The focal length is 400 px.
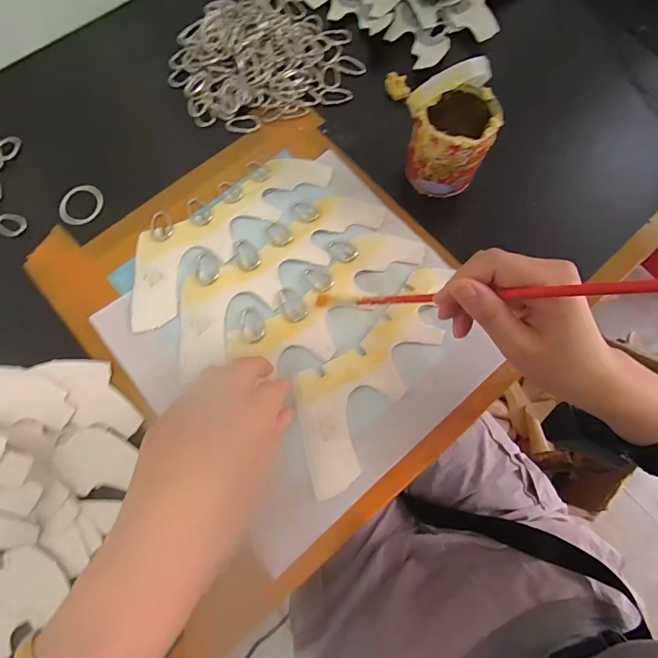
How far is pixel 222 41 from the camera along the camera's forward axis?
43.0cm

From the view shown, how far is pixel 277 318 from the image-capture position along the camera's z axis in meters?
0.343

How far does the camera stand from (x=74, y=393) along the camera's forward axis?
320 millimetres

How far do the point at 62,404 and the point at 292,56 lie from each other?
410mm

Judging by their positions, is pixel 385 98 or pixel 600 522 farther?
pixel 600 522

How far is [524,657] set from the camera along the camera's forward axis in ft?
1.064

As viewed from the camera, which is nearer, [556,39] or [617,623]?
[617,623]

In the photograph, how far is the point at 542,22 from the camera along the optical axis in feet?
1.627

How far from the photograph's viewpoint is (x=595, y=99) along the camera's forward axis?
0.482 metres

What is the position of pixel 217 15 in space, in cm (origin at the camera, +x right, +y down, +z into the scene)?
(-12.3, -34.6, 43.7)

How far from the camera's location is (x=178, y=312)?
0.347 meters

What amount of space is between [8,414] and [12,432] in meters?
0.023

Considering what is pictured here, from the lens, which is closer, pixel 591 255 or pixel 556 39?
pixel 556 39

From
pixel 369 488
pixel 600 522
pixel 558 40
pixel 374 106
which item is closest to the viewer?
pixel 369 488

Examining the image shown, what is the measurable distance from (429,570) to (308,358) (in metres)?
0.258

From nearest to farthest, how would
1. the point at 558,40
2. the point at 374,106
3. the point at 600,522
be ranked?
the point at 374,106 < the point at 558,40 < the point at 600,522

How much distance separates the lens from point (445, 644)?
0.339 m

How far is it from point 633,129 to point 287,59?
1.315ft

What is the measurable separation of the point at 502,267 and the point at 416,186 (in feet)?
0.618

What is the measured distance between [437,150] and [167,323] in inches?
10.71

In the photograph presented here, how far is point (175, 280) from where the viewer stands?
35.6 cm

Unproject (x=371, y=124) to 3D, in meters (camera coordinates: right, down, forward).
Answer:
(0.045, -0.212, 0.412)

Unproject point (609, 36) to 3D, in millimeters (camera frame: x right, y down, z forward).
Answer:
(316, -329, 446)
